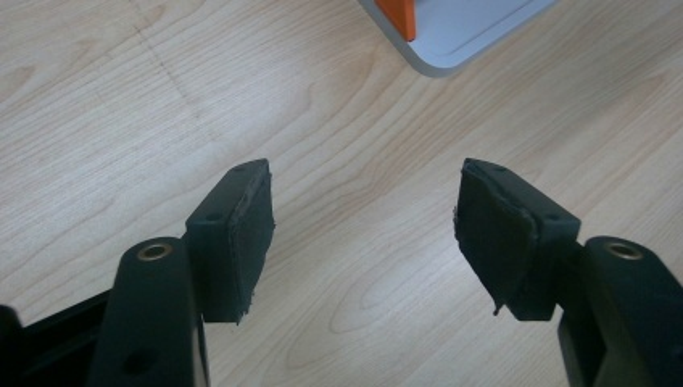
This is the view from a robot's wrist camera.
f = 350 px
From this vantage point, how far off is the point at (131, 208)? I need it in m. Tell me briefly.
In camera coordinates, the point at (131, 208) has a depth of 0.194 m.
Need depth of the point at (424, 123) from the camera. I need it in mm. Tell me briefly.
The point at (424, 123) appears at a camera distance of 233 mm.
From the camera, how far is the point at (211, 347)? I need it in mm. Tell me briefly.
The camera is separated from the point at (211, 347) by 184 mm.
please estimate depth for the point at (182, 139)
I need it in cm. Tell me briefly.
The range from the camera to the point at (182, 139) is 20.7 cm.
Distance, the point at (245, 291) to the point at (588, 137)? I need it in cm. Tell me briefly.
The 3D distance between the point at (245, 291) and the point at (588, 137) comes to 26.8 cm.
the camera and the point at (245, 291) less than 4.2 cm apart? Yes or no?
No
